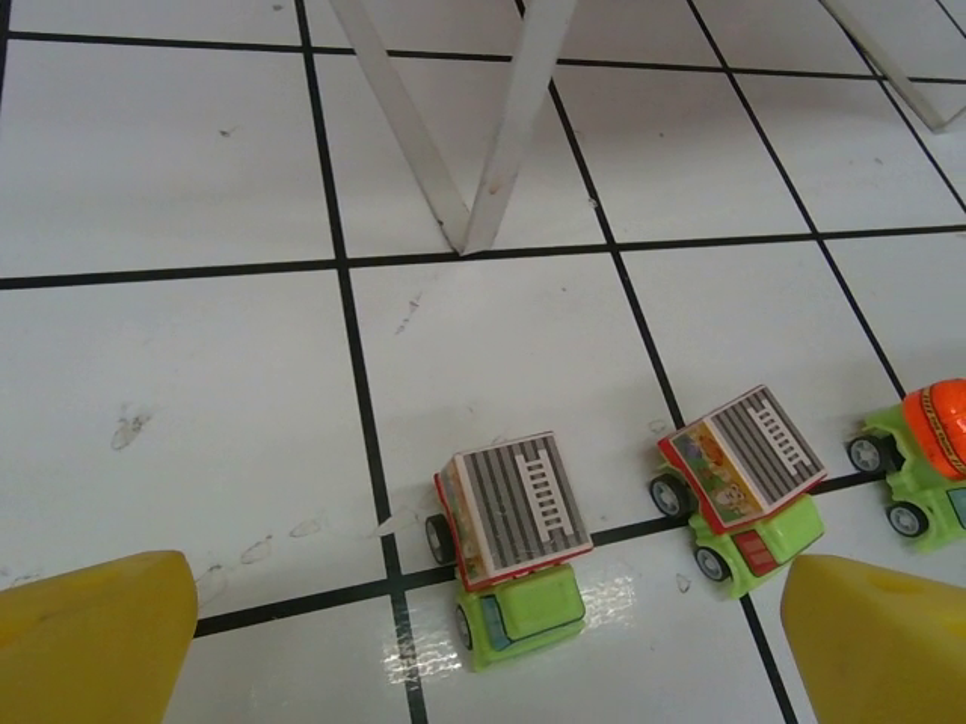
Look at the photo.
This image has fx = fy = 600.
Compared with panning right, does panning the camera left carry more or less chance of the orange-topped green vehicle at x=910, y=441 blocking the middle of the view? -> less
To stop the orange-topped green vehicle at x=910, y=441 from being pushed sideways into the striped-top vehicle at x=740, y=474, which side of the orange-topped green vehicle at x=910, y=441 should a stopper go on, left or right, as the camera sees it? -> left
